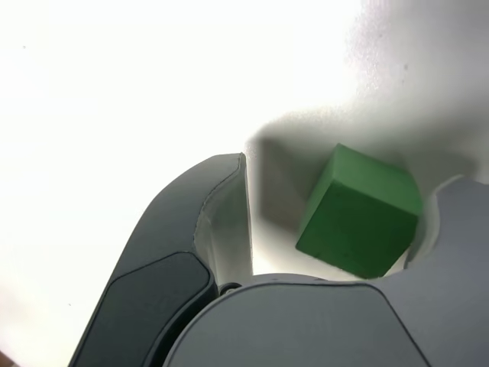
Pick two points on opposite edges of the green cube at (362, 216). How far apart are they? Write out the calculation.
Actual span ≈ 5.4 cm
Opposite edges: (339, 268), (386, 164)
Span in pixels = √((386 - 339)² + (268 - 164)²) = 114 px
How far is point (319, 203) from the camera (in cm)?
11.9
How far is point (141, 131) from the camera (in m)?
0.18
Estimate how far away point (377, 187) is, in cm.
12.0
